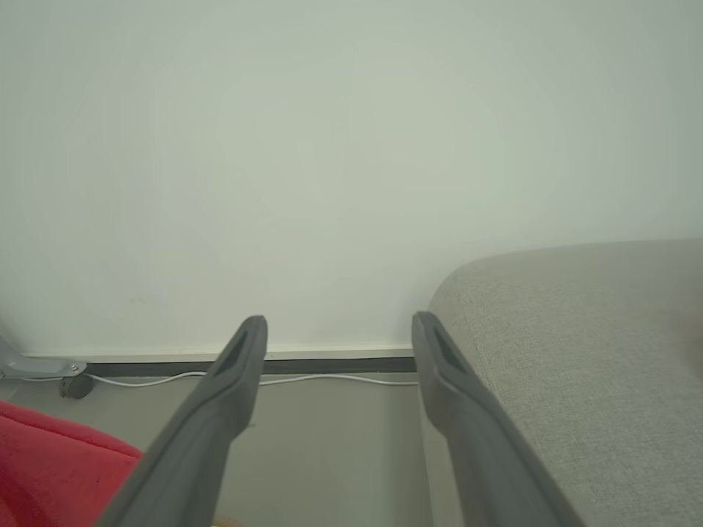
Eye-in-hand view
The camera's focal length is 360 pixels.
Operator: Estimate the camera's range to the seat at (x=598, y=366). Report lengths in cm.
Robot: 27.0 centimeters
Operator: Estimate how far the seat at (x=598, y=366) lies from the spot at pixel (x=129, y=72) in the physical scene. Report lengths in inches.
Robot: 26.7 inches
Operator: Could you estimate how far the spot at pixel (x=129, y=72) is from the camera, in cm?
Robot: 52.8 centimeters
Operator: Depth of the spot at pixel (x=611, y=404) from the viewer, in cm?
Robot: 24.1 centimeters
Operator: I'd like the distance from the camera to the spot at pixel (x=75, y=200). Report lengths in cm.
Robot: 62.9 centimeters
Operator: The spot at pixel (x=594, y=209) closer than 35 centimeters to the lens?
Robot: no
